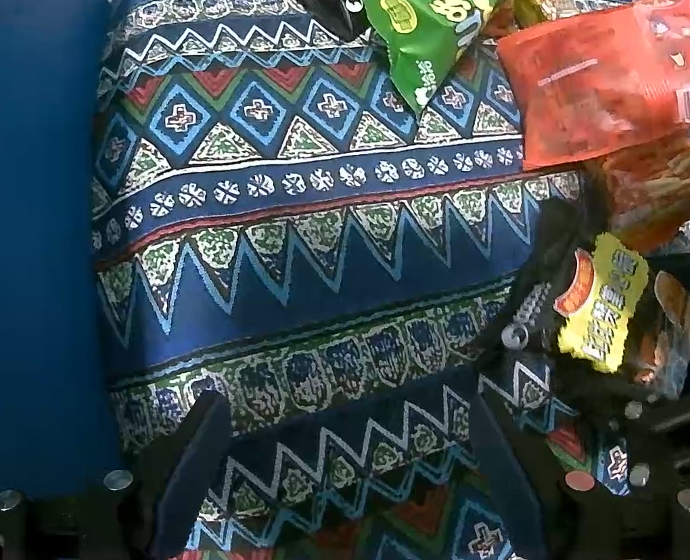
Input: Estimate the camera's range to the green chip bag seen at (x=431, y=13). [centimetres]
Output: 16.0 centimetres
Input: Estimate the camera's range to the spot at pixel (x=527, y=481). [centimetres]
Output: 7.3 centimetres
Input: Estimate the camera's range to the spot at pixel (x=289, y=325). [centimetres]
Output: 15.3 centimetres
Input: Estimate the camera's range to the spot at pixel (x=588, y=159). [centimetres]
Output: 19.5 centimetres
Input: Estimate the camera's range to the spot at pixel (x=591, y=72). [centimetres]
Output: 16.5 centimetres
